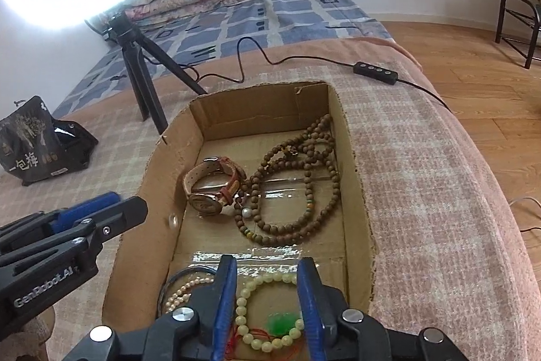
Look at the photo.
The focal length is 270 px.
Operator: Before the grasp: does the brown watch fit within a 13 cm grip aperture?
A) No B) Yes
Robot: B
Operator: Tell which is farther away: the green charm or the black snack bag.
A) the green charm B) the black snack bag
Robot: B
Operator: Depth of the small black tripod at (123, 31) from the viewer?
A) 26.8 cm B) 18.4 cm C) 39.1 cm D) 57.0 cm
Robot: A
